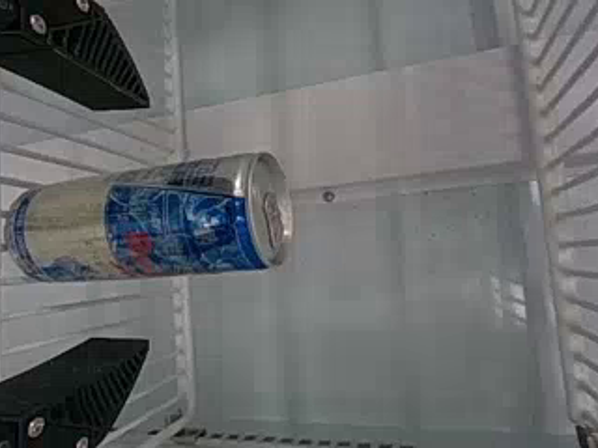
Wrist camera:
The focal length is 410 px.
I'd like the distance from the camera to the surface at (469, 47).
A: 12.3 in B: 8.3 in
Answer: A
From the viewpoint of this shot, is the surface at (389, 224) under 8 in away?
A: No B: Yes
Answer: A
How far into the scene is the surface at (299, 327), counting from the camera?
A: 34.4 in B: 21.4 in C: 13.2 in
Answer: C
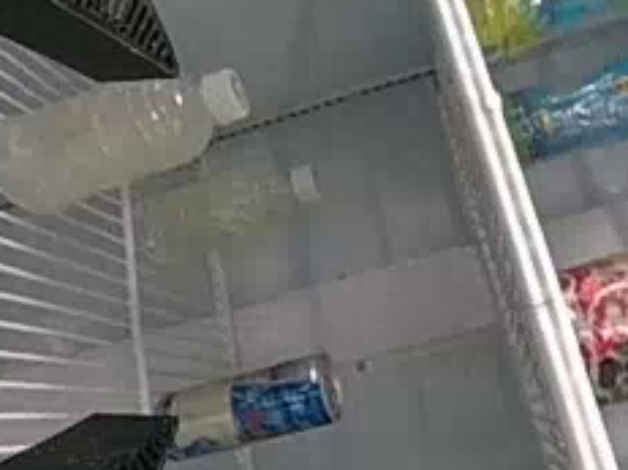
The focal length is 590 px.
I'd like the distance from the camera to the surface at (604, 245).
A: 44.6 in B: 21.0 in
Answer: B
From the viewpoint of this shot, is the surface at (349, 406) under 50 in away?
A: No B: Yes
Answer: B
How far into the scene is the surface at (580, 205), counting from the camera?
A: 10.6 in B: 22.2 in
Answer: B
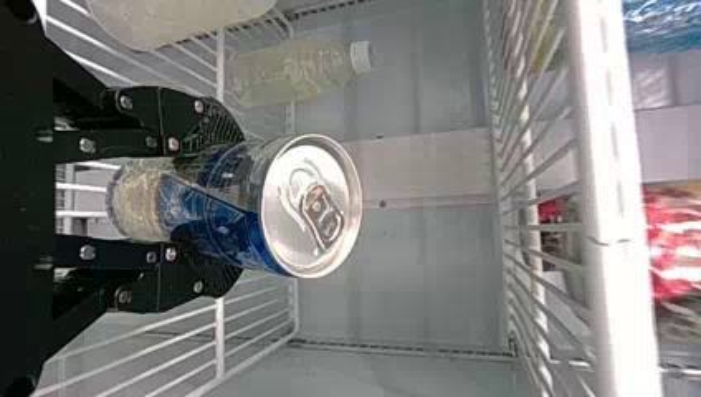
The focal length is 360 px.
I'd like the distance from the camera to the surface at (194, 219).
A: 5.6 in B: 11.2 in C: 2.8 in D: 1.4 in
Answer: A
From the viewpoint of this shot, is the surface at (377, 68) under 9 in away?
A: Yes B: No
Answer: B
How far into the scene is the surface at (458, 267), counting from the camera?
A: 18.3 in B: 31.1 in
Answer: A
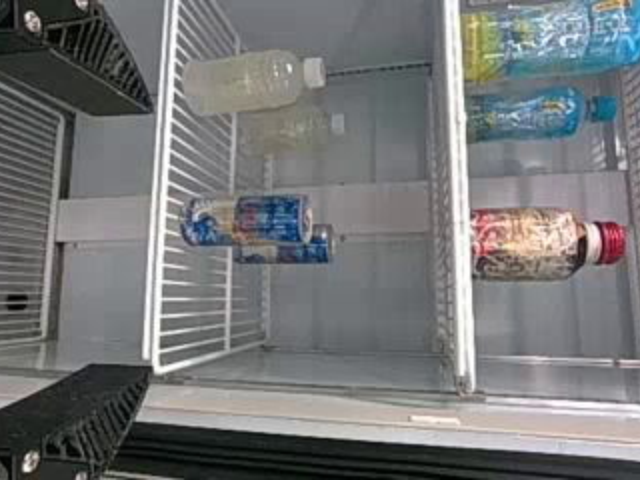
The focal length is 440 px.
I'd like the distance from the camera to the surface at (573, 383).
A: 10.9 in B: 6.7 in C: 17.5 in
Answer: C
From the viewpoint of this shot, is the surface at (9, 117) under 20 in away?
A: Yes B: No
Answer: B
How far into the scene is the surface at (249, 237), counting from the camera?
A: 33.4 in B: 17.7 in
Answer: B
